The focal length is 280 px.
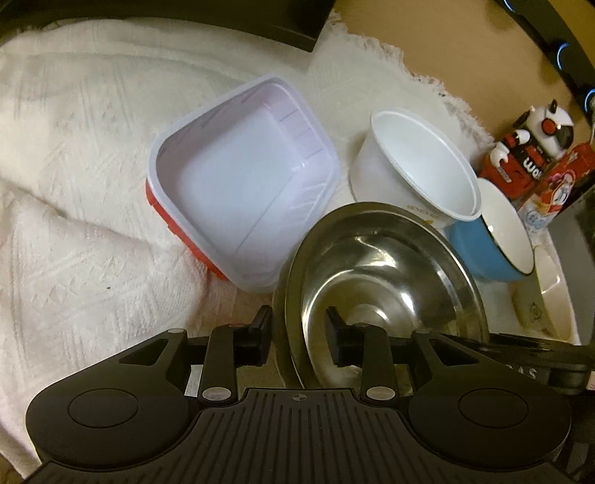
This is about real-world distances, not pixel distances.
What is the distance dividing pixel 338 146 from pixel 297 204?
4.62 inches

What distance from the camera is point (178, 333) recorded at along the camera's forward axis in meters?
0.088

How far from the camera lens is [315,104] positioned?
0.305 m

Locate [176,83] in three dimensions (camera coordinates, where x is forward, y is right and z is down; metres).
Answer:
(0.217, -0.119, -0.158)

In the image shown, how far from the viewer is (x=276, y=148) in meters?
0.247

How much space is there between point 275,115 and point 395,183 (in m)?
0.128

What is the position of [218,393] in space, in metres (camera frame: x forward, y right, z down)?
(0.060, -0.020, 0.036)

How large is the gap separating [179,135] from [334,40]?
28.9 cm

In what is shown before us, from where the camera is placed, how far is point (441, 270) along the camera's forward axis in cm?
20.0

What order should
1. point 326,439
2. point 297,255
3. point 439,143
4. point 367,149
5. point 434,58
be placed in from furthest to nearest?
point 434,58, point 439,143, point 367,149, point 297,255, point 326,439

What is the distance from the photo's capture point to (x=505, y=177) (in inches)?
14.45

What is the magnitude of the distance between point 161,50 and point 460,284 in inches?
14.74

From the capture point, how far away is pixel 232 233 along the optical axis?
0.198 metres

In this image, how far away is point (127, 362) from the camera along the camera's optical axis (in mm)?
68

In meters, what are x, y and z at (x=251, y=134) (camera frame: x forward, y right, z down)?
(0.229, -0.043, -0.099)

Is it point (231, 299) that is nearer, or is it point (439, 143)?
point (231, 299)

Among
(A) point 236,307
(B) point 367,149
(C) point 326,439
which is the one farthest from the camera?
(B) point 367,149

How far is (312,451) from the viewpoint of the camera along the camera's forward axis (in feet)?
0.142

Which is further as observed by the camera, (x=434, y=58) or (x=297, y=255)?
(x=434, y=58)

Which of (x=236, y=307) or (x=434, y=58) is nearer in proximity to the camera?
(x=236, y=307)

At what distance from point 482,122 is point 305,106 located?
39.0 cm

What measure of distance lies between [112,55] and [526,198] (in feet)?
2.153

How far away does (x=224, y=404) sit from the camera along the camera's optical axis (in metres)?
0.057
